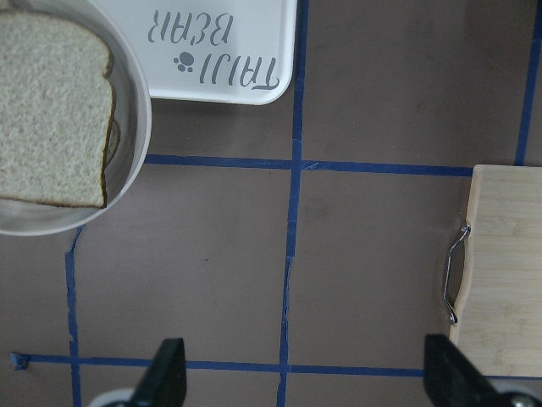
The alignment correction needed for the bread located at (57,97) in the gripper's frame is 15.6 cm left and 11.9 cm up.
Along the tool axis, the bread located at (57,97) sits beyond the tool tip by 11.3 cm.
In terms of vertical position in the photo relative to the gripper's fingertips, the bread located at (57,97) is further up.
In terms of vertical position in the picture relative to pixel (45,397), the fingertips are further up.
